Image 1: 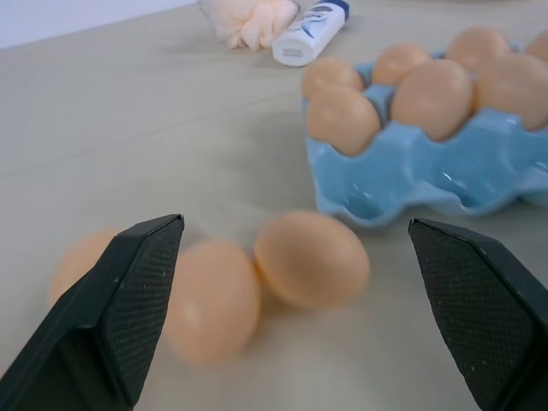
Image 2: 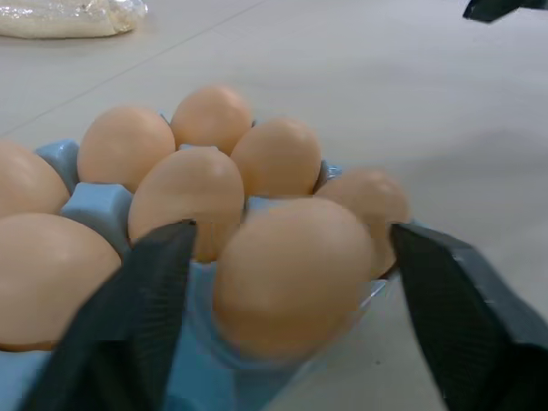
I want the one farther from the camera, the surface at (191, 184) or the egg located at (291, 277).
the surface at (191, 184)
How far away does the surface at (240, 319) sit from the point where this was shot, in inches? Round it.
3 inches
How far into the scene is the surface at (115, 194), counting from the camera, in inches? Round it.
6 inches
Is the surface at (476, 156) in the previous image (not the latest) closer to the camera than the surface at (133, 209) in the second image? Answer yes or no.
no
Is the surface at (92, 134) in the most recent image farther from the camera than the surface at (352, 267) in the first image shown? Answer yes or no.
yes
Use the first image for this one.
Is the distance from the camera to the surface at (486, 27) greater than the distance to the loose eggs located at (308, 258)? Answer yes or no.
yes
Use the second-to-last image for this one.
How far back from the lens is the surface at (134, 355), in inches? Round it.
3 inches
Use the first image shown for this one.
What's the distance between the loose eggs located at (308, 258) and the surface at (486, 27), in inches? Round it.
7 inches
